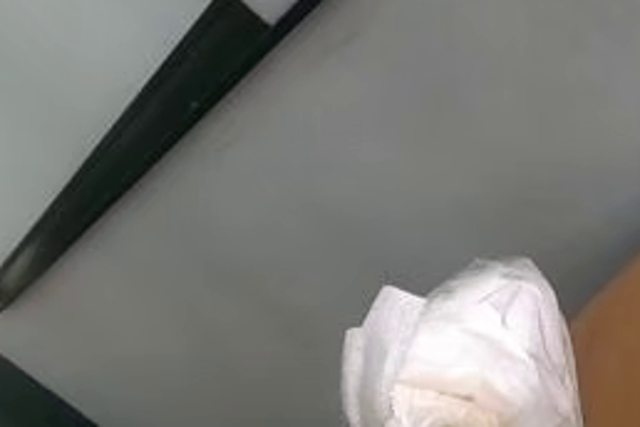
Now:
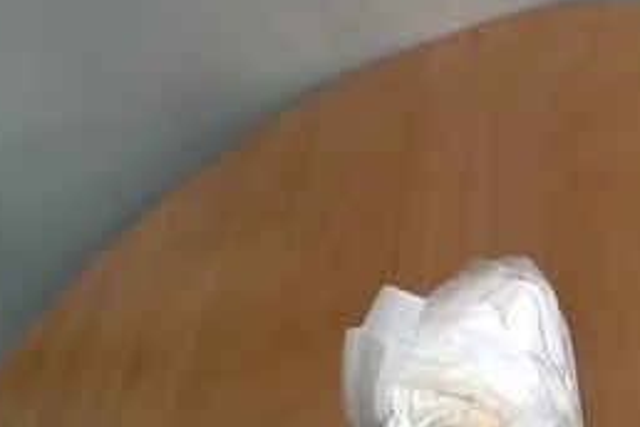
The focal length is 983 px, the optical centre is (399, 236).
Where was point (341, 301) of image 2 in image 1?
out of view
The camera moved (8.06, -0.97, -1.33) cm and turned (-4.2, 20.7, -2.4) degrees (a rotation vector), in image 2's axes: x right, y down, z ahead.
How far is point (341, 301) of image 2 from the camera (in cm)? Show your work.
Same point in image 1: out of view, so can't triangulate
Estimated depth ≈ 44.1 cm
